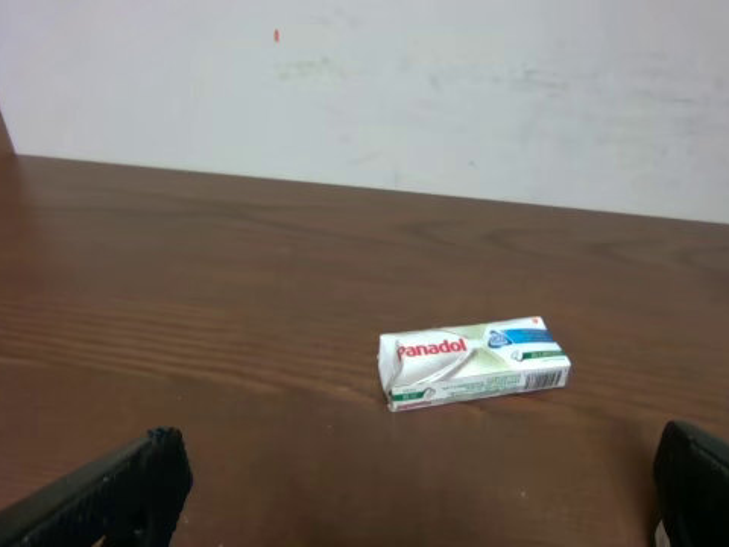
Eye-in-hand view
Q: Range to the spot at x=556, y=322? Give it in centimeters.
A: Estimated at 39.3 cm.
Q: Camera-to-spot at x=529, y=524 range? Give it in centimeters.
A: Maybe 24.8 cm.
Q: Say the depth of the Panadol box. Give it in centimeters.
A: 31.0 cm from the camera.
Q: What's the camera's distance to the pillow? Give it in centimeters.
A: This photo doesn't show any pillow.
